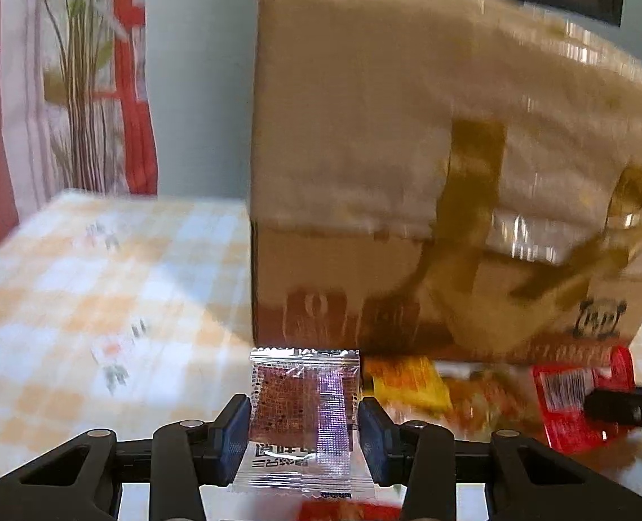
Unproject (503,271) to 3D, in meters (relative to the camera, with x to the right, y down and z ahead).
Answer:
(0.104, 0.004, 0.225)

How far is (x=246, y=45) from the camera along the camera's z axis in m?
1.143

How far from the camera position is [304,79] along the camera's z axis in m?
0.182

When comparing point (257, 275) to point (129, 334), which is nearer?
point (257, 275)

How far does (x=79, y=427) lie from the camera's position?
19.1 centimetres

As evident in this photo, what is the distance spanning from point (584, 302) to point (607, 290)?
0.020 meters

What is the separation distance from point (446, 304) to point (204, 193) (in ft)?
3.713

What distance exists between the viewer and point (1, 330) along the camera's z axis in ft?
0.808

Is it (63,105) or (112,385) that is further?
(63,105)

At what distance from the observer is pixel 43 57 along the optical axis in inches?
16.49

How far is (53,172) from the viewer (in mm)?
501

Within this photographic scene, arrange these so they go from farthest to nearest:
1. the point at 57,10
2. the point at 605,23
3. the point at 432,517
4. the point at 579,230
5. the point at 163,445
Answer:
the point at 605,23
the point at 57,10
the point at 579,230
the point at 163,445
the point at 432,517

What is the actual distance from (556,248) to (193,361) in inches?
8.99

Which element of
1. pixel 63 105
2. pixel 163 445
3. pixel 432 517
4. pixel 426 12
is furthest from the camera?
pixel 63 105

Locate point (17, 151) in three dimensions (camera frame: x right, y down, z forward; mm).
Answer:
(-374, -148, 416)

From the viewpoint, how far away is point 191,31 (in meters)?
0.988

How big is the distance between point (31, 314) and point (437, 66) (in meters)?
0.317

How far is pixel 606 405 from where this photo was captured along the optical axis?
20.1 cm

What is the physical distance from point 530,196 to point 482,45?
0.083m

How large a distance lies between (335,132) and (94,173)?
55.5 cm

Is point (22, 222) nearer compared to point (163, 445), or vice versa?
point (163, 445)

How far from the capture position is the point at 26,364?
223 mm

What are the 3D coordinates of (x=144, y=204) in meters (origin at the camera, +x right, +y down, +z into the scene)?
(-0.204, -0.069, 0.459)
